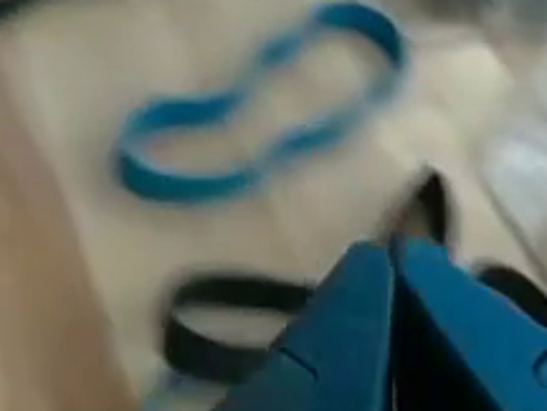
Q: Quick one: the spot at pixel (x=284, y=366) or the spot at pixel (x=287, y=100), which is farther out from the camera?
A: The spot at pixel (x=287, y=100)
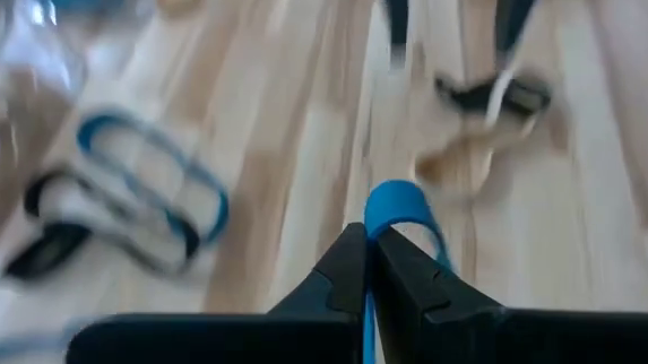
Q: Quick one: the spot at pixel (x=580, y=225) or the spot at pixel (x=75, y=145), which is farther out from the camera?
A: The spot at pixel (x=75, y=145)
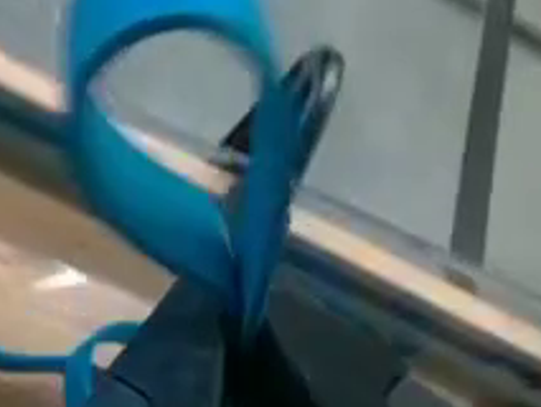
Q: Quick one: the spot at pixel (x=374, y=171) or the spot at pixel (x=443, y=314), which is farther out from the camera?
A: The spot at pixel (x=374, y=171)
